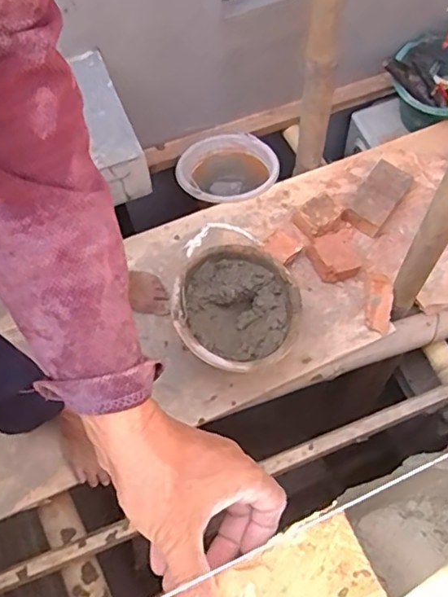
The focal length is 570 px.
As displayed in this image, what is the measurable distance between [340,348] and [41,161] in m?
1.005

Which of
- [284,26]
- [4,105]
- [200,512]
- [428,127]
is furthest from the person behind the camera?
[428,127]

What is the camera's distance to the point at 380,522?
402mm

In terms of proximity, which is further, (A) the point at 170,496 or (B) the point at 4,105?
(A) the point at 170,496

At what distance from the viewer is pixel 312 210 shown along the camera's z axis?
131.0 cm

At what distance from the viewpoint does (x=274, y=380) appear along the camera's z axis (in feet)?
3.855

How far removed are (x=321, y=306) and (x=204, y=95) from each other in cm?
58.1

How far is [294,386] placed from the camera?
1.199m

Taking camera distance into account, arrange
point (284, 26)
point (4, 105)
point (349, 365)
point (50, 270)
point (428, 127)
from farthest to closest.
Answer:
point (428, 127) → point (284, 26) → point (349, 365) → point (50, 270) → point (4, 105)

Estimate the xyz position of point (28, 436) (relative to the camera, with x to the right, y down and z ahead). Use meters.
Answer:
(-0.383, 0.270, 1.150)

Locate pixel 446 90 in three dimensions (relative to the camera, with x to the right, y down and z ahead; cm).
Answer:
(63.2, -58.9, 156.9)

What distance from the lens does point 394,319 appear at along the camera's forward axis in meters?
1.247

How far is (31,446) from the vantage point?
1.133 m

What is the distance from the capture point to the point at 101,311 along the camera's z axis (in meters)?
0.325

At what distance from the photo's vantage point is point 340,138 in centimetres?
173.3

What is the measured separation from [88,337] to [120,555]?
0.937 meters

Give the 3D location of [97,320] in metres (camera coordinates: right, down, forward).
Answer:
(-0.071, 0.012, 0.325)

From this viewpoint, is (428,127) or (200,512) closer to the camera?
(200,512)

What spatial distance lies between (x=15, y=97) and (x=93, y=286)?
0.344ft

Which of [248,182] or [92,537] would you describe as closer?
[92,537]

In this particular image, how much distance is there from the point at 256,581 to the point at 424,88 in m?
1.498

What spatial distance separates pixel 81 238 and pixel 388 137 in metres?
1.496

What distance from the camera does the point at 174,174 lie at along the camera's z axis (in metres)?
1.448
